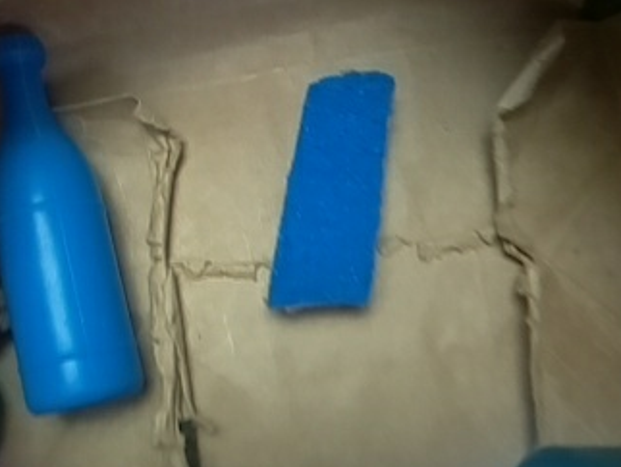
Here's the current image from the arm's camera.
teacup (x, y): Can't see any teacup.
the blue bottle camera range (cm): 16.2
nearer of the surface at x=99, y=286 and the surface at x=409, y=220: surface at x=99, y=286
blue sponge (x, y): x=334, y=190
